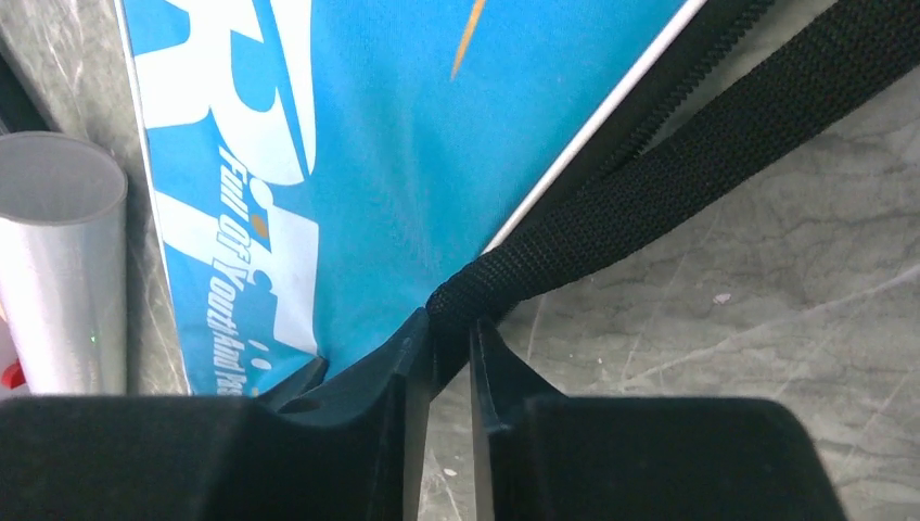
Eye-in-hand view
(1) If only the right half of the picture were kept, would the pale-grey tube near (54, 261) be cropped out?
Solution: yes
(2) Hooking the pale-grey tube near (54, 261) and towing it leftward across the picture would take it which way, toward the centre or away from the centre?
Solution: away from the centre
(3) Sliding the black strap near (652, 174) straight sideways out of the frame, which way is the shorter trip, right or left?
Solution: right
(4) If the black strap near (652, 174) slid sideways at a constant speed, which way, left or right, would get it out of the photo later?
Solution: left
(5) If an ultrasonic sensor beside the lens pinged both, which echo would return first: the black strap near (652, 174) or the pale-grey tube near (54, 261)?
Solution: the black strap
